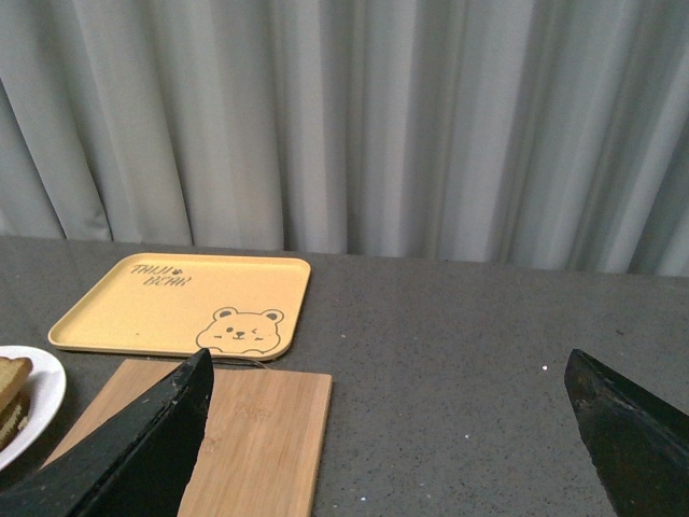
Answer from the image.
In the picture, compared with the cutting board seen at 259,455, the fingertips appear higher.
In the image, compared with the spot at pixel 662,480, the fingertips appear higher.
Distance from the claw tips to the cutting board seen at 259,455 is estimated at 0.320 m.
